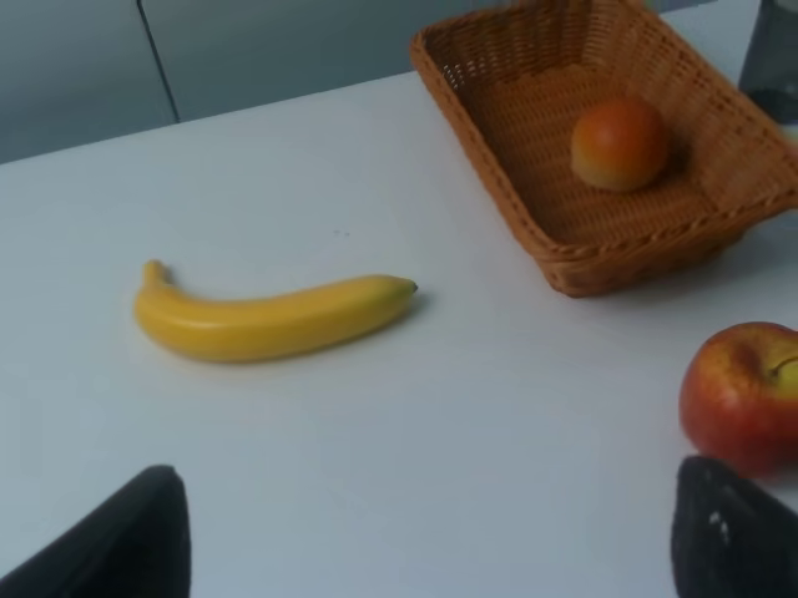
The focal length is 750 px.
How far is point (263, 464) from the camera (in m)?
0.44
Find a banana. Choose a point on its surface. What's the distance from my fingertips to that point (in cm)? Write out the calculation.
Where the fingertips would meet: pixel (426, 487), depth ≈ 12.4 cm
Banana: pixel (268, 319), depth ≈ 46.7 cm
Forward = object depth - fingertip depth = 46.7 - 12.4 = 34.3 cm
Right of the fingertips ≈ -8.8 cm
Down from the fingertips ≈ -2.0 cm
Distance = sqrt(forward^2 + right^2 + down^2) = sqrt(34.3^2 + (-8.8)^2 + (-2.0)^2) = 35.5 cm
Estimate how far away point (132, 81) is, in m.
0.70
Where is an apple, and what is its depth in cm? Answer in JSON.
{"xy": [743, 395], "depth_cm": 38.0}
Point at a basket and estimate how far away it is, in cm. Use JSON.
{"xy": [622, 268], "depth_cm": 46.4}
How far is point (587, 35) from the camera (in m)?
0.64
